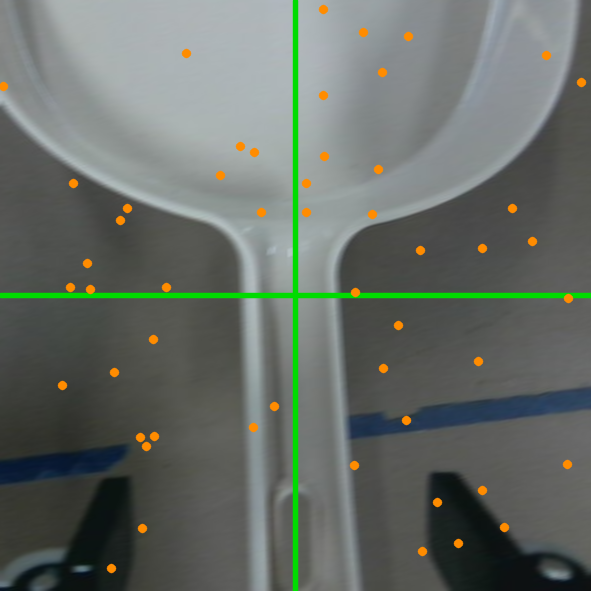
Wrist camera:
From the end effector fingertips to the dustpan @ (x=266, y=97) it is 159 millimetres.
